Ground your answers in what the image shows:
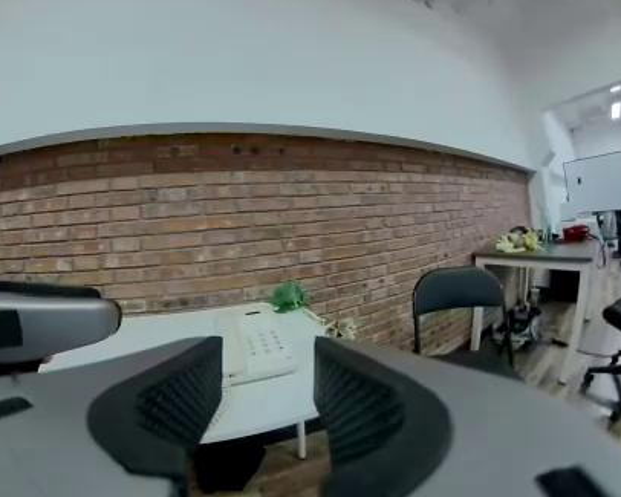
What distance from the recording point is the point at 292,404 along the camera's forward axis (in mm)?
348

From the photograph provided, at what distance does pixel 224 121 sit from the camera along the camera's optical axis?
0.667 meters

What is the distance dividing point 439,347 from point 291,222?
4.195 feet

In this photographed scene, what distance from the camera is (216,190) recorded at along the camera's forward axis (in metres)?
0.796

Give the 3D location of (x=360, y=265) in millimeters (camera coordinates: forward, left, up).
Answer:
(1085, -231, -79)

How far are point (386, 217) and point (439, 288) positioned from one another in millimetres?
410

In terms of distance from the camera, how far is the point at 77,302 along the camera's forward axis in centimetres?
8.1

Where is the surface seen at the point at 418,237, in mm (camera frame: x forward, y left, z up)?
(1253, -595, 51)

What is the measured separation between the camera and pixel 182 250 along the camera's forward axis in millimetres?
753

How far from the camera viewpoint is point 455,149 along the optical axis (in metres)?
1.240

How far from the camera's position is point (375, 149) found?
1.111 meters

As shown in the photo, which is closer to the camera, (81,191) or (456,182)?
(81,191)

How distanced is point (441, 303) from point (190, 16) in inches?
62.67

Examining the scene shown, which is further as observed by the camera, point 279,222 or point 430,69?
point 430,69

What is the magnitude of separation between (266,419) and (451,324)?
153.2 centimetres

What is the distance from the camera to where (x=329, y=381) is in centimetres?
10.5

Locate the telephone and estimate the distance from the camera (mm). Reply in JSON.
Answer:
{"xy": [262, 343], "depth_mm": 474}

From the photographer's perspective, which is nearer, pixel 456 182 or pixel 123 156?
pixel 123 156
